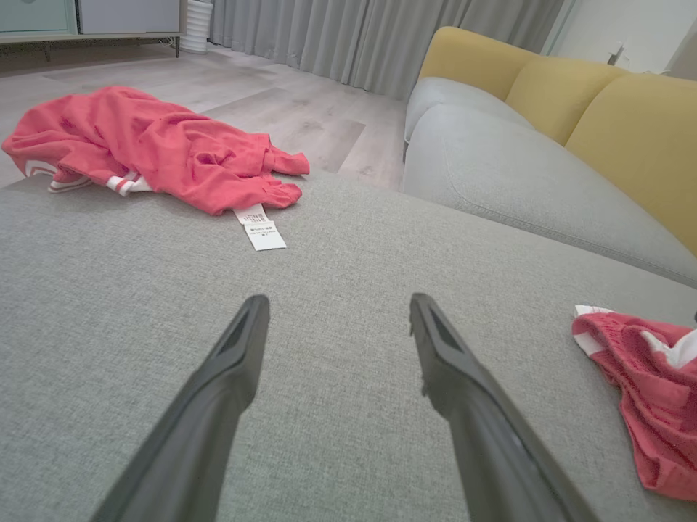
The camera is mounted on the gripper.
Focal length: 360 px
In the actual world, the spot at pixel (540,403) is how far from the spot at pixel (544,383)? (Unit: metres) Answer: 0.019 m.
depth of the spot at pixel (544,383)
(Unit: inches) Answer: 9.1 in.
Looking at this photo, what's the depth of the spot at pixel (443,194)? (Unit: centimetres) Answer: 69.6 cm.
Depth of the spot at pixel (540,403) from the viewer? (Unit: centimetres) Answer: 21.6 cm.
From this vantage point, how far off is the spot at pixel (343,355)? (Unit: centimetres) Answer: 21.0 cm.
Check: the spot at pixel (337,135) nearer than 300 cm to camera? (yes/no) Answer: Yes.
